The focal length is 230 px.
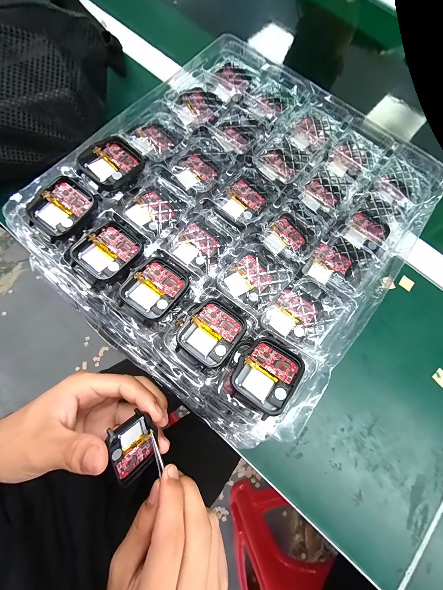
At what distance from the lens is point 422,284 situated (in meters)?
0.28

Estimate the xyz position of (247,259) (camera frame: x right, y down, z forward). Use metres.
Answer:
(0.021, -0.026, 0.186)

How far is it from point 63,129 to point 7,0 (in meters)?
0.10

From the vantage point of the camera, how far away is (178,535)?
137 mm

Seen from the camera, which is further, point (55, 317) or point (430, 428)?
point (55, 317)

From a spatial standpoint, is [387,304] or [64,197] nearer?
[64,197]

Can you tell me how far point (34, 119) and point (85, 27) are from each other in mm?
137

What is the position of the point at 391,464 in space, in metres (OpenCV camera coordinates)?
(0.170, 0.172, 0.215)

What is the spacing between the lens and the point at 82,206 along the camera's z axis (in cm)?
18.1

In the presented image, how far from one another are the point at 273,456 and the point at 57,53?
1.535 ft

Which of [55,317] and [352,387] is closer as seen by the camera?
[352,387]

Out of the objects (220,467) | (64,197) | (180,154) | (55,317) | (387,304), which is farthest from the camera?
(55,317)

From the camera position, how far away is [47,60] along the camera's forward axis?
25.6 cm

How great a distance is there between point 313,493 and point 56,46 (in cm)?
52.2

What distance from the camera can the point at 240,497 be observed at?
2.484 feet

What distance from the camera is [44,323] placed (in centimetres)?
87.5

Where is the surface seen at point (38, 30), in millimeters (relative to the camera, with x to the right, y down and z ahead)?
(-186, -266, 254)

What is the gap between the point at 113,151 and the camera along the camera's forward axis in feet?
0.65

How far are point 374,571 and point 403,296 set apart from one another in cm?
27.4

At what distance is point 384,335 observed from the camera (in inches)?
10.12

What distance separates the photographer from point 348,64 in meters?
0.84

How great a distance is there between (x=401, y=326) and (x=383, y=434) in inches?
4.79

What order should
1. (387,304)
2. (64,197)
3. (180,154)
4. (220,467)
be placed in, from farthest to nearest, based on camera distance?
(220,467) > (387,304) > (180,154) > (64,197)
